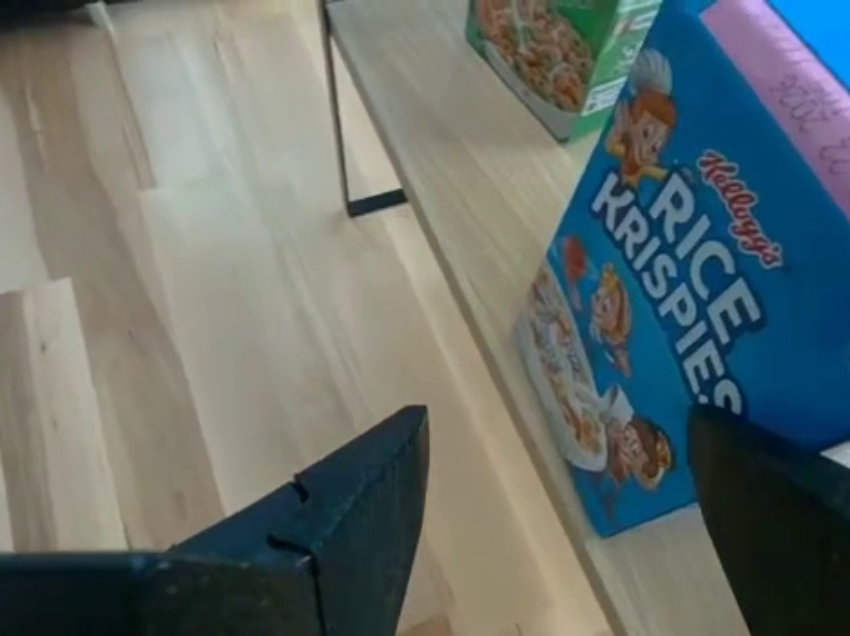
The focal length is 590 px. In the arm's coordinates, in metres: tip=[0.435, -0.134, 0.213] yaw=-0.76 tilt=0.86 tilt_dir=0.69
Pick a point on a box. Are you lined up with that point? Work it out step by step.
Box: at (807, 274)
Where the gripper would land if lowered straight down: (470, 566)
Error right in the picture ≈ 0.024 m
Error up in the picture ≈ 0.009 m
Picture right, in the arm's axes = (cos(yaw), sin(yaw)) = (cos(-0.76), sin(-0.76)) = (0.725, -0.689)
Picture up, in the arm's axes = (-sin(yaw), cos(yaw)) = (0.689, 0.725)
Move = error right × picture right + error up × picture up = 0.024 × (0.725, -0.689) + 0.009 × (0.689, 0.725) = (0.024, -0.010) m
Target = tip + move = (0.435, -0.134) + (0.024, -0.010) = (0.459, -0.144) m
Length of the move = √(0.024² + (-0.010)²) = 0.026 m
Lined up (within 0.02 m)? 0.026 ≥ 0.02, so no
